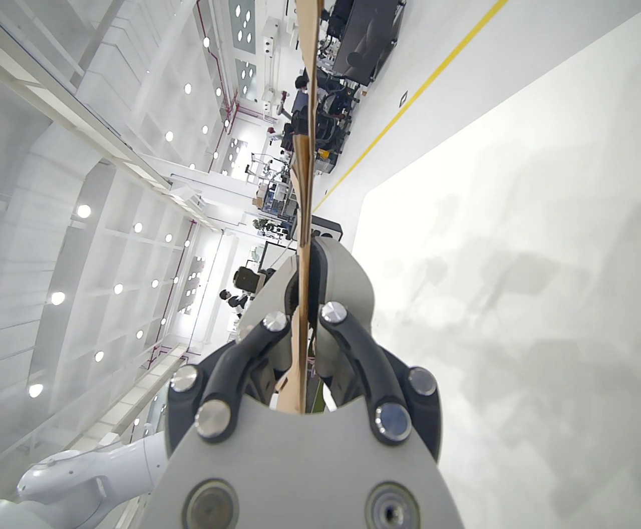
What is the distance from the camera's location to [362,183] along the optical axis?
102.86 inches

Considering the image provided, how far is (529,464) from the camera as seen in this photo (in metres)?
0.170

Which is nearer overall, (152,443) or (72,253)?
(152,443)

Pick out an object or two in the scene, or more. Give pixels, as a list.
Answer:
- carton [304, 211]

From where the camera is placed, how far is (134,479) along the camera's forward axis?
38.6 centimetres

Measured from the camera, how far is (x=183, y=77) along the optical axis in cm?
519.5

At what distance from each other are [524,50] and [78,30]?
5.415 meters

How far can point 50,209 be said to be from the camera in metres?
3.656

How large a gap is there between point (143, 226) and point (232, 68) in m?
4.876

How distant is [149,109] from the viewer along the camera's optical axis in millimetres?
4732

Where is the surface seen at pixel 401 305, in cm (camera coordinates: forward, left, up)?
(41.5, -16.2, -9.5)

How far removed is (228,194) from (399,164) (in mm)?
4692

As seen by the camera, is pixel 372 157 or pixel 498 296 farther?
pixel 372 157

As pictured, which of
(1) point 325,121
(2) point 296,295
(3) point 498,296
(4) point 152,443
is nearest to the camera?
(2) point 296,295

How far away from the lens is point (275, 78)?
20.064 ft

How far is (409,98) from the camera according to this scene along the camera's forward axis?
2060 mm

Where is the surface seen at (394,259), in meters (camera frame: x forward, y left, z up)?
(0.474, -0.170, -0.016)

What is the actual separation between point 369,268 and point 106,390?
7.100 meters
